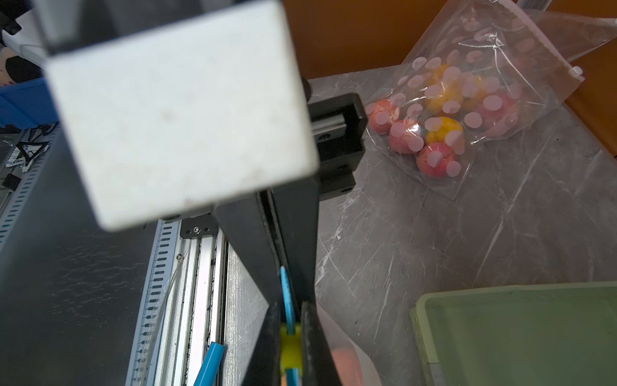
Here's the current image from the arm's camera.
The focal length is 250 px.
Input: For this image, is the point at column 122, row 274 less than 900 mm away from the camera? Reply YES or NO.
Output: YES
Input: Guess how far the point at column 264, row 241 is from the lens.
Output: ~9.8 cm
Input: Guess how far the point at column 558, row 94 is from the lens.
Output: ~41.9 cm
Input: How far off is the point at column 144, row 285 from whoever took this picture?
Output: ~41.8 cm
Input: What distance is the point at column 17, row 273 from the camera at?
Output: ~43.7 cm
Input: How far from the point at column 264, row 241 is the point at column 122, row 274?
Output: ~47.0 cm
